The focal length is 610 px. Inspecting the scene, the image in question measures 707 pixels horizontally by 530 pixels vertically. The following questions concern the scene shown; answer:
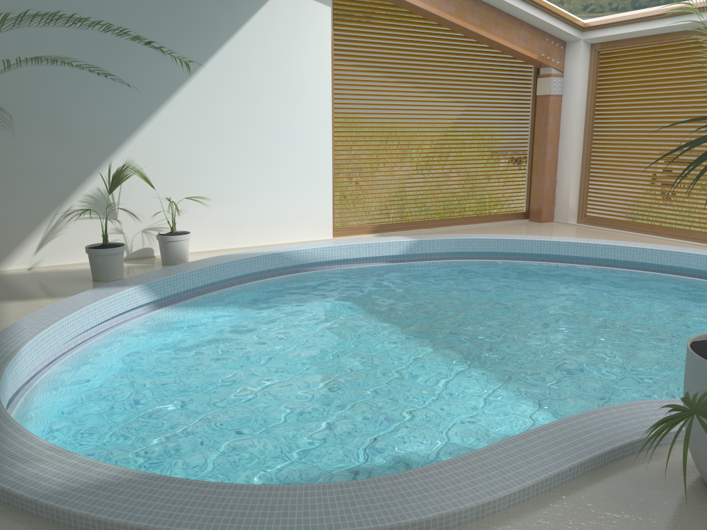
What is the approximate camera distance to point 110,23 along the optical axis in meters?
7.15

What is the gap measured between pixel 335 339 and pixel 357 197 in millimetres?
11411

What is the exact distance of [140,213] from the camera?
772 cm

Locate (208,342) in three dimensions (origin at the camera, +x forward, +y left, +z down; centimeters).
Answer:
(549, 130, 70)

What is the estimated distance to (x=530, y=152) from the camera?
11.1m

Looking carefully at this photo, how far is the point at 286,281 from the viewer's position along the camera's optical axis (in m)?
7.69

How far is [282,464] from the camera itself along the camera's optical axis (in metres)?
3.49

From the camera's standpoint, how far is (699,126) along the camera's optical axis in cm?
899

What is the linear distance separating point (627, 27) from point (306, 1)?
193 inches

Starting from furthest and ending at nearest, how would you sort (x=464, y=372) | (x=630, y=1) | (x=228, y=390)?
(x=630, y=1), (x=464, y=372), (x=228, y=390)

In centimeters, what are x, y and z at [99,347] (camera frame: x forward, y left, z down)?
(537, 223, 72)

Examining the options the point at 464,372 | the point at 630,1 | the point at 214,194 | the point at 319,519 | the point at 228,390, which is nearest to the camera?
the point at 319,519

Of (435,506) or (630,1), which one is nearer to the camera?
(435,506)

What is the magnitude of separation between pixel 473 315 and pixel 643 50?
611cm

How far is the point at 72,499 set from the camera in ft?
8.48

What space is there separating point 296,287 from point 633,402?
457cm

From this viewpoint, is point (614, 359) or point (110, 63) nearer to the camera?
point (614, 359)

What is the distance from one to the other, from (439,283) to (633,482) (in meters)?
4.80

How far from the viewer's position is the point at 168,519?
2.45 meters

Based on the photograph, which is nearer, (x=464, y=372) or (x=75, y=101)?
(x=464, y=372)

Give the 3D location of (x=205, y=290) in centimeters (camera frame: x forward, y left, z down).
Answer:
(718, 174, 30)

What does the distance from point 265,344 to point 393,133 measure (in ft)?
38.2

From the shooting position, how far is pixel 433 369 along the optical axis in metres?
4.88
